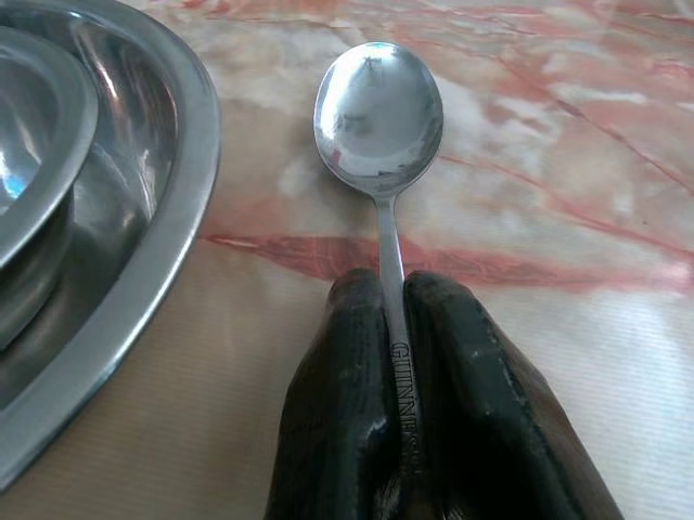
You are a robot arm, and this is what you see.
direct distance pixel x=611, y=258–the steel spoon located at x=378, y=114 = 8.2 cm.
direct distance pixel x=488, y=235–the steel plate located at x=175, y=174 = 8.8 cm.
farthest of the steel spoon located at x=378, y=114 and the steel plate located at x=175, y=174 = The steel spoon.
